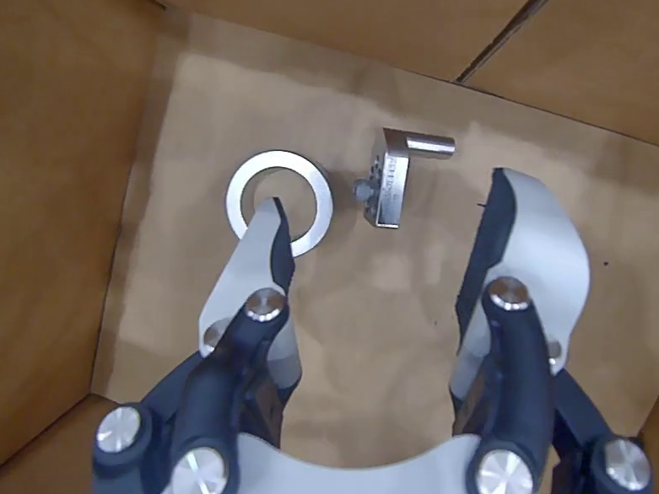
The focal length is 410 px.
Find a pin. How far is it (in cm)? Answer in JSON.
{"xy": [394, 169], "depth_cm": 16.9}
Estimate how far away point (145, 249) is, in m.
0.206
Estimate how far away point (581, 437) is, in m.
0.071
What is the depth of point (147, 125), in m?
0.199
